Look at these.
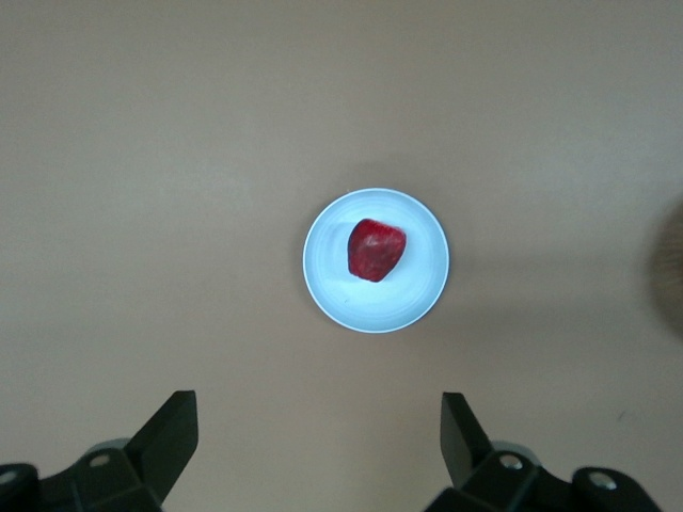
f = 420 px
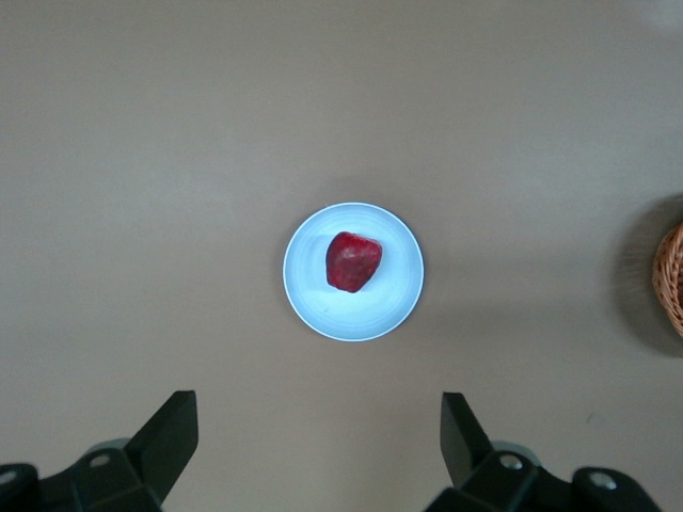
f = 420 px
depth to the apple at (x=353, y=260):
540 mm
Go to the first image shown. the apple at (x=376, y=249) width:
69 mm
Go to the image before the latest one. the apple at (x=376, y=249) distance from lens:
517 mm
